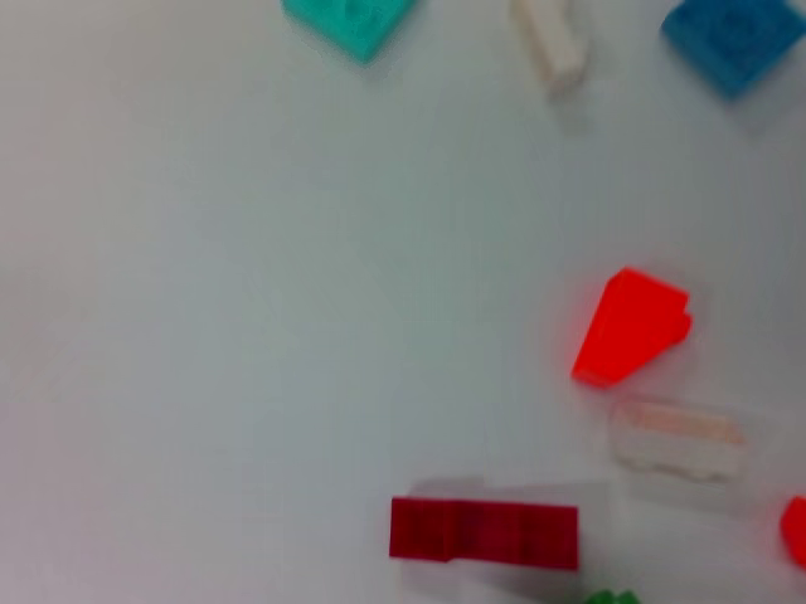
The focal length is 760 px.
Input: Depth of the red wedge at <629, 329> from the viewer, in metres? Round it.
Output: The red wedge at <629, 329> sits about 0.20 metres away.
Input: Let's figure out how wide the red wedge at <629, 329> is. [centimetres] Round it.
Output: 2 centimetres
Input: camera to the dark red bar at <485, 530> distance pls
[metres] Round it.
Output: Its depth is about 0.20 metres.
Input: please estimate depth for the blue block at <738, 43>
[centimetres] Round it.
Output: 23 centimetres.
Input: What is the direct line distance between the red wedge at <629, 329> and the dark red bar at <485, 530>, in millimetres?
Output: Looks like 65 millimetres.
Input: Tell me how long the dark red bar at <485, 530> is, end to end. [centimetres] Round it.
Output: It measures roughly 5 centimetres.
